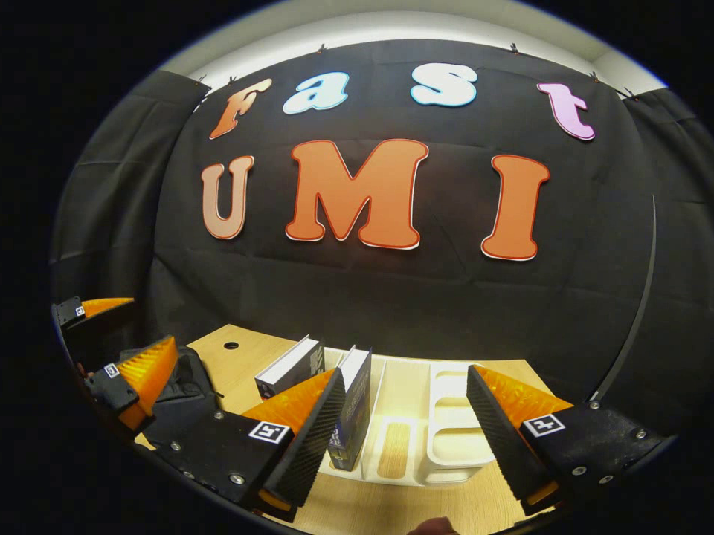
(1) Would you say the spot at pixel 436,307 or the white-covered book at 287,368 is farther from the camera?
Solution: the spot at pixel 436,307
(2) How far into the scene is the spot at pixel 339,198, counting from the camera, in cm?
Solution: 56 cm
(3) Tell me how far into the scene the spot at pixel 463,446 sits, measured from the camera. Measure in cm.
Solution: 20 cm
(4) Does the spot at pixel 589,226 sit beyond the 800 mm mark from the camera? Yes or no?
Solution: no
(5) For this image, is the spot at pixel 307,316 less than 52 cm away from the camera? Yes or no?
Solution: no
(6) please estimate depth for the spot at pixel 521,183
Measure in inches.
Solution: 17 in
